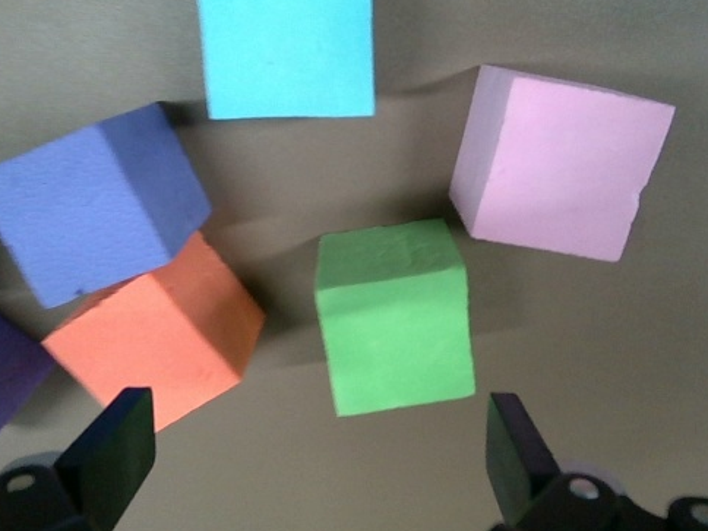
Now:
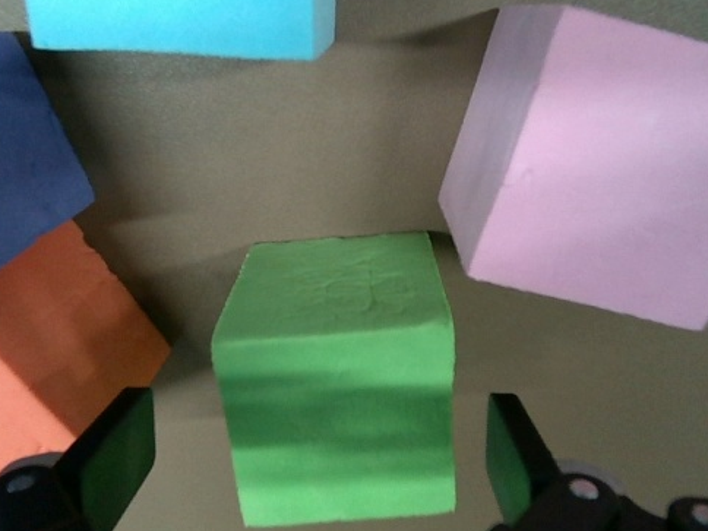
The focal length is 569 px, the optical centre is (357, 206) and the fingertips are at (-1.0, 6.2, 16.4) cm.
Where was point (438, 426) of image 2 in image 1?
[460, 335]
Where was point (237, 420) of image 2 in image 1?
[333, 341]
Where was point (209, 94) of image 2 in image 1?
[290, 134]
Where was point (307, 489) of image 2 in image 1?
[377, 385]
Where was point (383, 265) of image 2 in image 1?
[416, 240]
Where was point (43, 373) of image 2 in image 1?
[202, 322]
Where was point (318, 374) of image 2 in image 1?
[383, 306]
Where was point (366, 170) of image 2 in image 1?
[398, 178]
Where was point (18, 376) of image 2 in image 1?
[190, 324]
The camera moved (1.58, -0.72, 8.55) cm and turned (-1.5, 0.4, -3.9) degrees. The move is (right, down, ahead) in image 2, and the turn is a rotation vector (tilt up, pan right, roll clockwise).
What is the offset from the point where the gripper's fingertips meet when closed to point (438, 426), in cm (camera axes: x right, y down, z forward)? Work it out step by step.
In image 1: (460, 335)
Lens distortion: small
With the camera's turn undone = (460, 335) rotated by (1.5, -0.4, 3.9) degrees = (447, 326)
Shift in y = 326 − 426 = -100 px
Pixels from centre = 326 − 206 = 120 px
Depth = (focal length × move down − pixels from centre × move ahead) ÷ shift = (569 × (-0.72) − 120 × 8.55) ÷ (-100) = (-409.68 − 1026) ÷ (-100) = -1435.68 ÷ (-100) = 14.4 cm
Right of the camera = (x − centre x) × depth ÷ focal length = (438 − 357) × 14.4 ÷ 569 = 2.0 cm
Down from the camera = (y − centre y) × depth ÷ focal length = (426 − 206) × 14.4 ÷ 569 = 5.6 cm
Offset = (right, down, depth) − fingertips = (2.0, 5.6, 14.4) − (-1.0, 6.2, 16.4) = (3.0, -0.6, -2.0) cm
Is that point where the fingertips would close? maybe
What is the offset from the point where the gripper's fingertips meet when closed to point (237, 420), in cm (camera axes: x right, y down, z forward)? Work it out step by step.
In image 1: (333, 341)
Lens distortion: small
With the camera's turn undone = (333, 341) rotated by (1.5, -0.4, 3.9) degrees = (321, 323)
Shift in y = 323 − 420 = -97 px
Pixels from centre = 323 − 206 = 117 px
Depth = (focal length × move down − pixels from centre × move ahead) ÷ shift = (569 × (-0.72) − 117 × 8.55) ÷ (-97) = (-409.68 − 1000.35) ÷ (-97) = -1410.03 ÷ (-97) = 14.5 cm
Right of the camera = (x − centre x) × depth ÷ focal length = (237 − 357) × 14.5 ÷ 569 = -3.1 cm
Down from the camera = (y − centre y) × depth ÷ focal length = (420 − 206) × 14.5 ÷ 569 = 5.5 cm
Offset = (right, down, depth) − fingertips = (-3.1, 5.5, 14.5) − (-1.0, 6.2, 16.4) = (-2.1, -0.7, -1.9) cm
Is that point where the fingertips would close? maybe
